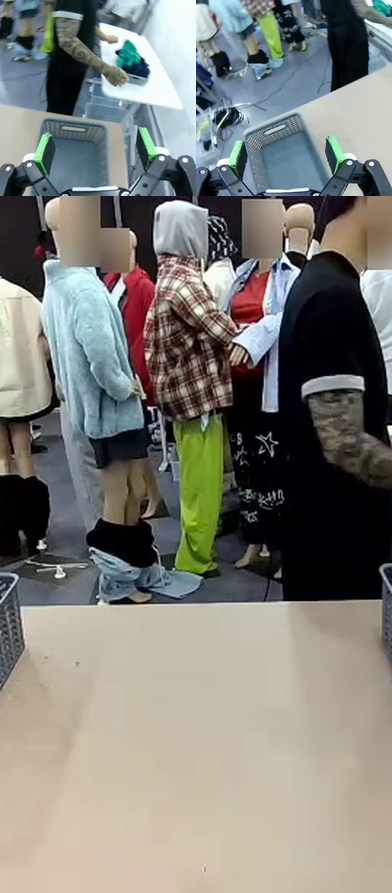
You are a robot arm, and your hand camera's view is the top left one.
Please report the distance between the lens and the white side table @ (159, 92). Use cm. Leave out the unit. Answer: 95.1
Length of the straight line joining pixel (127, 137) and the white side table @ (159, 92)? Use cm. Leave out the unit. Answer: 91.6
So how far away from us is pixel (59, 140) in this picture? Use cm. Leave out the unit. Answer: 55.1
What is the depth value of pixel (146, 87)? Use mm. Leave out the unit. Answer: 949
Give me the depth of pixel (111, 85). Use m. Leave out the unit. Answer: 0.861
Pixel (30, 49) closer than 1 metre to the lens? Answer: Nope
